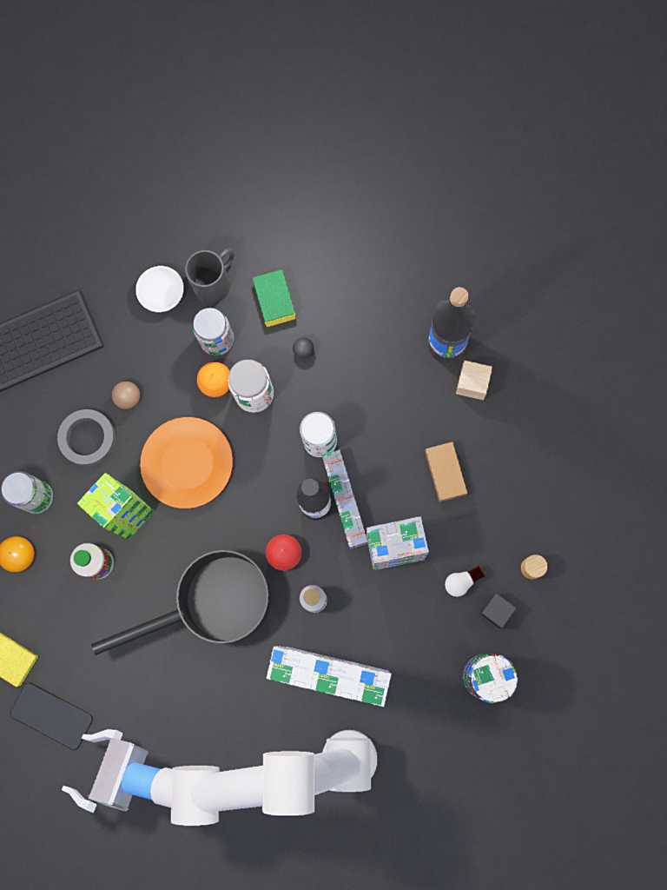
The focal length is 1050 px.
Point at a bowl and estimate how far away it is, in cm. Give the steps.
Position in the image: (160, 288)
Edge pixels: (136, 289), (182, 289)
Size in the image = 182 - 136 = 46 px
Real size: about 9.3 cm
Distance = focal length * real size / size in the image = 1050 * 9.3 / 46 = 212.3 cm
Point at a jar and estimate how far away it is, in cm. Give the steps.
Position in the image: (213, 331)
Edge pixels: (197, 339), (229, 323)
Size in the image = sqrt((229 - 197)^2 + (339 - 323)^2) = 36 px
Real size: about 6.8 cm
Distance = focal length * real size / size in the image = 1050 * 6.8 / 36 = 198.3 cm
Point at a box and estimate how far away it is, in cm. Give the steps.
Position in the image: (397, 543)
Edge pixels: (369, 549), (425, 537)
Size in the image = sqrt((425 - 369)^2 + (549 - 537)^2) = 57 px
Real size: about 10.1 cm
Distance = focal length * real size / size in the image = 1050 * 10.1 / 57 = 186.1 cm
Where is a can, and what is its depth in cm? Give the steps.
Position in the image: (318, 434)
Edge pixels: (302, 439), (334, 428)
Size in the image = sqrt((334 - 302)^2 + (439 - 428)^2) = 34 px
Real size: about 6.3 cm
Distance = focal length * real size / size in the image = 1050 * 6.3 / 34 = 194.6 cm
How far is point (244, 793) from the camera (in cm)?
162.6
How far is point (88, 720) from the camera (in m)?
1.99
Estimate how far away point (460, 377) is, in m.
2.05
